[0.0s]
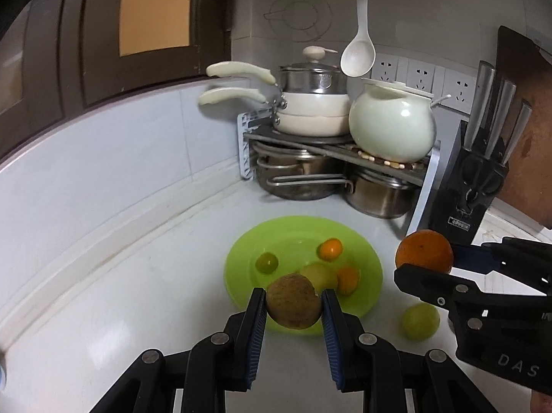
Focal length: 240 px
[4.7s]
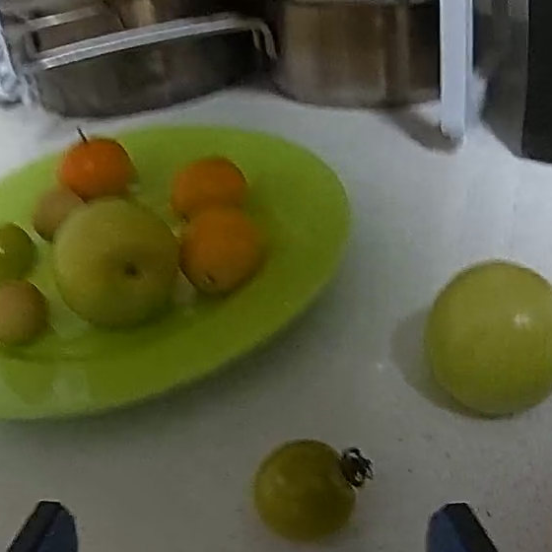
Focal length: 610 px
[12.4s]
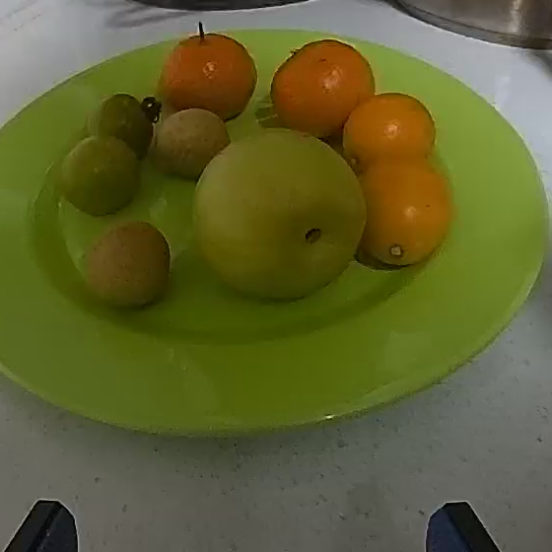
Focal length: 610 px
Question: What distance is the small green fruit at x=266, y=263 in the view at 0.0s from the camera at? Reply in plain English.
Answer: Estimated at 32.0 centimetres.

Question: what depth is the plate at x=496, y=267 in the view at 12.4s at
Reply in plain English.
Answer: It's about 17.8 centimetres away.

